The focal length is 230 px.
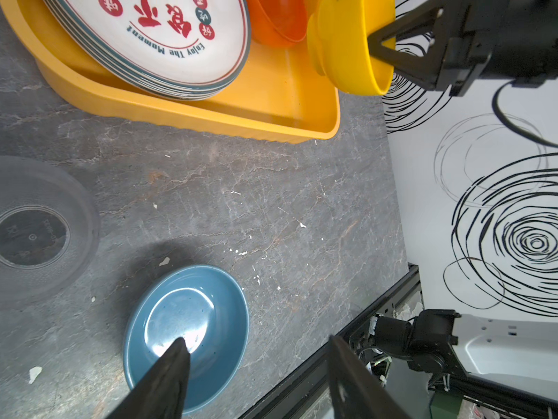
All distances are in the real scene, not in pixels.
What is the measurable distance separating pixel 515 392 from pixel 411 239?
0.38 m

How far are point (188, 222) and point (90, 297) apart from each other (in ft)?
0.35

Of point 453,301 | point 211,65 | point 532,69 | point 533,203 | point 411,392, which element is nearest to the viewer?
point 532,69

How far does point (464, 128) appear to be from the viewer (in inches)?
24.03

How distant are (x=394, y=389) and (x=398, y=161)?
0.54 m

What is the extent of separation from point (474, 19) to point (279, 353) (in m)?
0.37

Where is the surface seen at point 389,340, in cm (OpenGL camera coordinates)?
(19.9, -22.3, -44.2)

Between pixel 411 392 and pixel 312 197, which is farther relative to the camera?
pixel 411 392

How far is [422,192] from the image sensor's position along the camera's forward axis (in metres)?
0.68

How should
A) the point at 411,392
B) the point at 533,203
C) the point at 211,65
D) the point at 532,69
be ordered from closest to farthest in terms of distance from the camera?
the point at 532,69
the point at 211,65
the point at 533,203
the point at 411,392

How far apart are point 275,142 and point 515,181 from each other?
1.836ft

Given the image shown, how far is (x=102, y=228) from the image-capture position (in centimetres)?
19.6

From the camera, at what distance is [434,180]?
2.168ft

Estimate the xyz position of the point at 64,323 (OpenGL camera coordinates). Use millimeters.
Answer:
(-172, -85, -171)

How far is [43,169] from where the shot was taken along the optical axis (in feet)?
0.57

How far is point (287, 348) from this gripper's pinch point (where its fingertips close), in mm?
276

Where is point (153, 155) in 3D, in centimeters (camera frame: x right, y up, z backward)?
(-13.1, 5.2, -23.4)

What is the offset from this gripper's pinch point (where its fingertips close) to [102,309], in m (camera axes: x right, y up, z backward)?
(-0.145, -0.029, -0.096)

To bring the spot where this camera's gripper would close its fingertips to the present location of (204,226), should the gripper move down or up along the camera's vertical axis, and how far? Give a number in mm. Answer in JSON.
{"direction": "up", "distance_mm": 34}

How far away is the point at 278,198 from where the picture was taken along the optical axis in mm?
355

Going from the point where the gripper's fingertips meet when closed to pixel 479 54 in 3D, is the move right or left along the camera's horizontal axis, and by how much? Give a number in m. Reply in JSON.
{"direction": "right", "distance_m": 0.158}

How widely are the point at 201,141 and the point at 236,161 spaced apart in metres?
0.05

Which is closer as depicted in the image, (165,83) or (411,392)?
(165,83)

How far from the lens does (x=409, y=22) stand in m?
0.23

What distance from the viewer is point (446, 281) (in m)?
0.67

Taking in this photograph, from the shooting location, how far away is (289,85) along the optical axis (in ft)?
1.30

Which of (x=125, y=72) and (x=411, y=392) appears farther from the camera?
(x=411, y=392)
